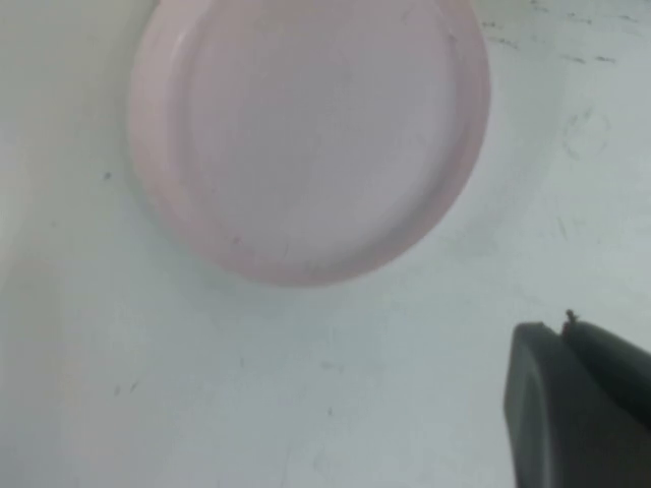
In terms of distance to the camera, which is greater: the spot at pixel 223,47 or the spot at pixel 612,43?
The spot at pixel 223,47.
hey which is further back, the spot at pixel 53,25 or the spot at pixel 429,50
The spot at pixel 53,25.
From the spot at pixel 53,25, how far is the spot at pixel 292,313? Use mm.
About 233 millimeters.
Can you measure the spot at pixel 59,116 to the spot at pixel 432,101? Use mm.
About 227 millimeters.
Please give distance of the spot at pixel 429,50 from the spot at pixel 223,47. Use mm.
About 113 millimeters.
Distance of the spot at pixel 59,116 from the lens? Use mm.
About 378 millimeters.
Distance from camera to the spot at pixel 432,101: does it exceed 220 millimeters? Yes or no?
Yes.
depth of the spot at pixel 292,313
Use mm.
About 327 millimeters.
